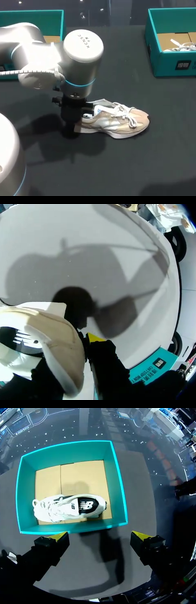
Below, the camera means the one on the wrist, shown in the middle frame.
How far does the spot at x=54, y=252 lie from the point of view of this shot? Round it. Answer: 11 centimeters
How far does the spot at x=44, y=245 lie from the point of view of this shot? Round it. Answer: 11 centimeters
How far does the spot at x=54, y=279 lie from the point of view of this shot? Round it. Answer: 12 centimeters
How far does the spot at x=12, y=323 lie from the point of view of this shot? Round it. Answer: 6 centimeters
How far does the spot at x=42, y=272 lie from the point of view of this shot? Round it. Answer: 11 centimeters
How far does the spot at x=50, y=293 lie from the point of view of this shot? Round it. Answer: 12 centimeters
